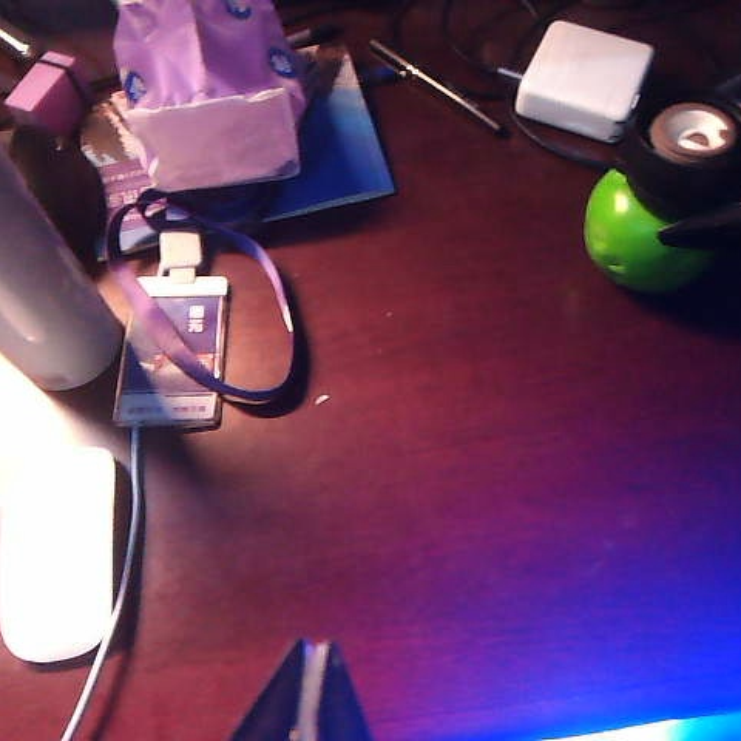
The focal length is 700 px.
<question>From where this photo was taken, how far away is the power adapter located at (582, 77)?
(A) 1.07 m
(B) 0.23 m
(C) 0.11 m
(D) 0.49 m</question>
<answer>D</answer>
<question>Does the width of the power adapter located at (582, 77) exceed 0.1 m?
(A) No
(B) Yes</question>
<answer>A</answer>
